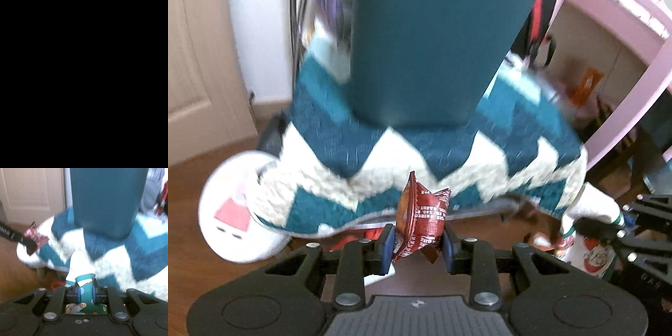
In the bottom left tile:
The wrapper located at <35, 236> appears at a camera distance of 22.3 cm.
Of the spot at pixel <27, 213> and the teal-and-white packet located at <84, 281>, the more remote from the camera is the spot at pixel <27, 213>.
Of the spot at pixel <121, 274> and the spot at pixel <41, 278>, the one farther from the camera is the spot at pixel <41, 278>.
Between the spot at pixel <94, 249> and the spot at pixel <166, 190>, the object deeper in the scene is the spot at pixel <166, 190>.
As far as I can tell, the spot at pixel <17, 229> is 108.2 cm from the camera.
